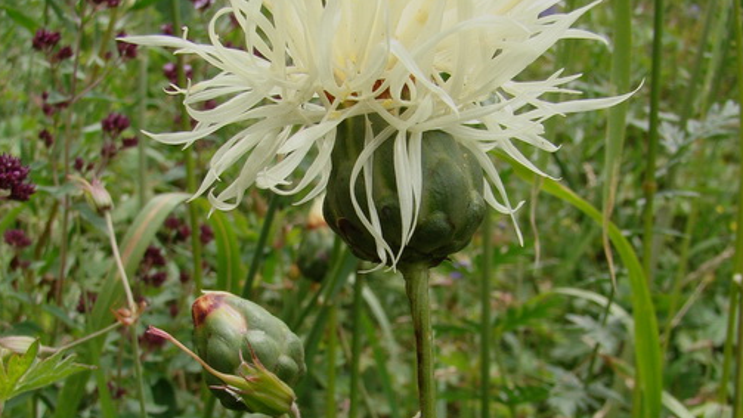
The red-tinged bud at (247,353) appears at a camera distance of 7.0 inches.
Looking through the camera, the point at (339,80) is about 6.9 inches away.
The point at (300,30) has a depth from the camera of 7.0 inches.
